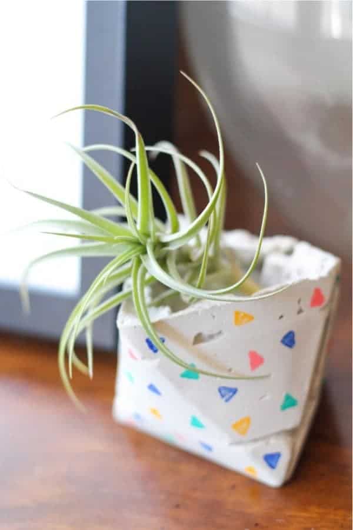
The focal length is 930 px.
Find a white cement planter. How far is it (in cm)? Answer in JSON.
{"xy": [242, 347], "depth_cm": 33.4}
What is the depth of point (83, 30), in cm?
37.5
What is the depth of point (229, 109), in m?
0.432
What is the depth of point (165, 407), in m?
0.357
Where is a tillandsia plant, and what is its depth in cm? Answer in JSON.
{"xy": [147, 244], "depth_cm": 32.2}
